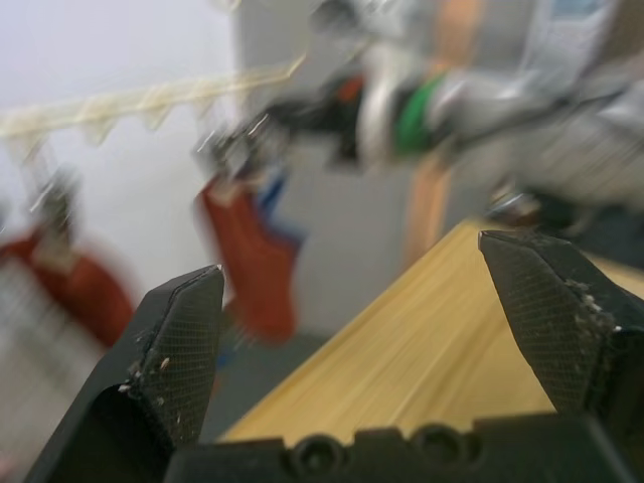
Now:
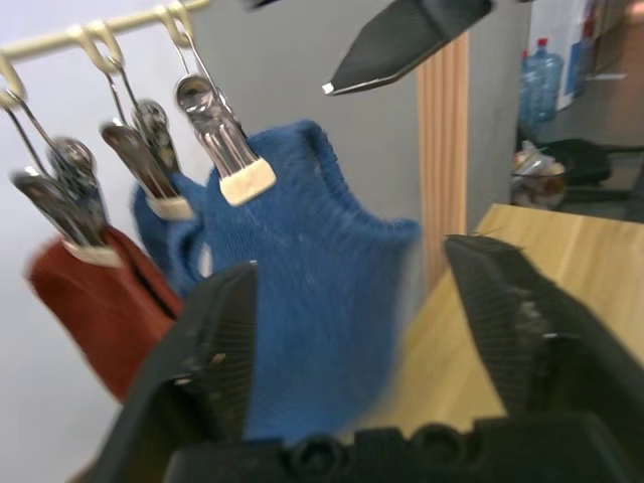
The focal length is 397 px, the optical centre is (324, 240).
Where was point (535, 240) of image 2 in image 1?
hidden
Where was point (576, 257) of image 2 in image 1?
hidden
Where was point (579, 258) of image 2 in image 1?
hidden
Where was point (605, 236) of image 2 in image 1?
hidden
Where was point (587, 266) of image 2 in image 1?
hidden
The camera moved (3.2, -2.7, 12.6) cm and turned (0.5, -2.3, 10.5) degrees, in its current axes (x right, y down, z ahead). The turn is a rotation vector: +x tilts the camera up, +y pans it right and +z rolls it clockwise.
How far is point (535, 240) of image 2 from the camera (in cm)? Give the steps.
Same point in image 1: hidden, so can't triangulate
Depth by eye ≈ 46.6 cm
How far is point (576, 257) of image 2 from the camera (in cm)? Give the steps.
Same point in image 1: hidden, so can't triangulate
Depth by eye ≈ 43.2 cm
